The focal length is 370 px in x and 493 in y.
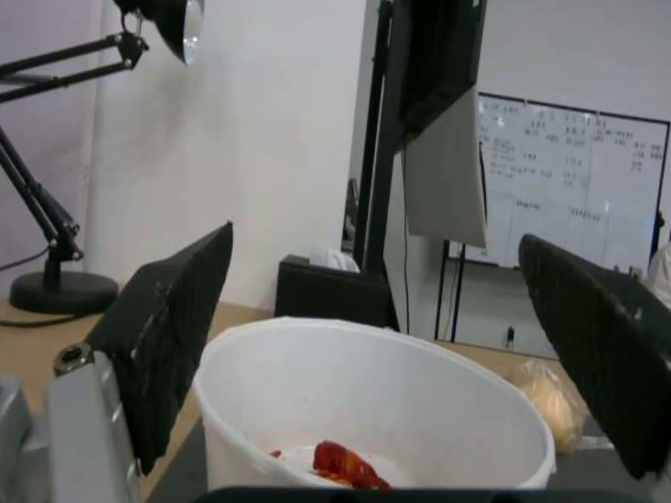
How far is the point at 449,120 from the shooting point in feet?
5.544

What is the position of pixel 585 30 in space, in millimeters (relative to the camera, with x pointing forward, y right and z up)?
(2692, 1880, 1248)

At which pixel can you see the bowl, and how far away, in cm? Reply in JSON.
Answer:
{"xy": [376, 406], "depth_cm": 34.5}

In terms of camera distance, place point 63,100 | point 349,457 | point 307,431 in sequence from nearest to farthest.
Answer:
point 349,457
point 307,431
point 63,100

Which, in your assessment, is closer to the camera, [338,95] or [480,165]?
[338,95]

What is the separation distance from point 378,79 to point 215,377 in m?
1.127

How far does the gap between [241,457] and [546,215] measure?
3.067 m

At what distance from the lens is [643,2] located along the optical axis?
8.759 ft

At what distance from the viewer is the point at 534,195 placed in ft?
8.956

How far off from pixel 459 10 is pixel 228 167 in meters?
0.527

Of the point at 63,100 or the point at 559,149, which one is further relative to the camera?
the point at 559,149

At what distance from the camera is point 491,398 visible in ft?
0.928

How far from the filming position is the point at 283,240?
30.79 inches

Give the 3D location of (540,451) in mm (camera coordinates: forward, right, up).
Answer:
(204, 115, -84)

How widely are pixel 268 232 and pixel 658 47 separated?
3.394 m

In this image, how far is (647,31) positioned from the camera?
2.682m

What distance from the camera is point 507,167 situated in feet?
8.899

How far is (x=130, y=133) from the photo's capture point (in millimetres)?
769
